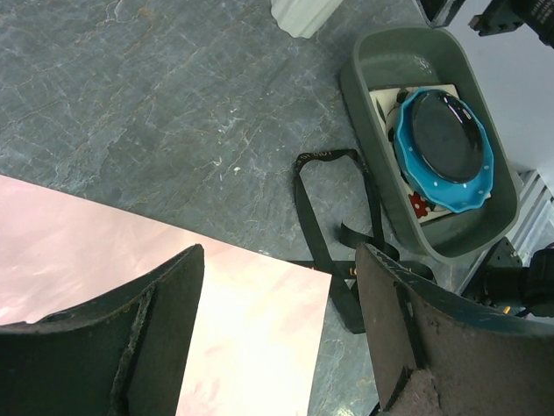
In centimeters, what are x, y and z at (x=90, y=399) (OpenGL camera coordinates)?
(-3.6, -3.7, -6.7)

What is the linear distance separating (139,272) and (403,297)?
0.31 meters

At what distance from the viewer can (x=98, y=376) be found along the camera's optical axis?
2.60 inches

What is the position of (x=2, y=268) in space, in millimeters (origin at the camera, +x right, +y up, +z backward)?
(-243, -53, -304)

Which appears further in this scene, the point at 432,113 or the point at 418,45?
the point at 418,45

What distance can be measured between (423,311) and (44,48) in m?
0.43

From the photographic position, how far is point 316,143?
0.48 meters

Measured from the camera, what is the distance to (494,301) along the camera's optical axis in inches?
21.28

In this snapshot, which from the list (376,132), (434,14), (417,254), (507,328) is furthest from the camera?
(417,254)

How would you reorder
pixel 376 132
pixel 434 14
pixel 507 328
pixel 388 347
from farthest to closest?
pixel 376 132 > pixel 434 14 > pixel 388 347 > pixel 507 328

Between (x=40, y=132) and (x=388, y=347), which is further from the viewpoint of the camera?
(x=40, y=132)

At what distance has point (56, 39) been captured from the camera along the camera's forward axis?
0.36 metres

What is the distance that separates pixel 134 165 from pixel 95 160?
3.7cm

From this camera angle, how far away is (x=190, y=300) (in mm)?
129

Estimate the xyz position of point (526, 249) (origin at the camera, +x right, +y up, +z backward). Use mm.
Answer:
(476, -80, -641)

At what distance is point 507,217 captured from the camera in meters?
0.55

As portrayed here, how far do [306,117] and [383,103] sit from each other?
0.12 m

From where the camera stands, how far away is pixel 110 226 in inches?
13.61

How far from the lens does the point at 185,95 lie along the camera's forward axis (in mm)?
409

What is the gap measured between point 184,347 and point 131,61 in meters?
0.37

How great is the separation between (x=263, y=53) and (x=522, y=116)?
1.776 ft

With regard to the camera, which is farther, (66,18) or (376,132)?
(376,132)

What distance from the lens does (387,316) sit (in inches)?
4.08
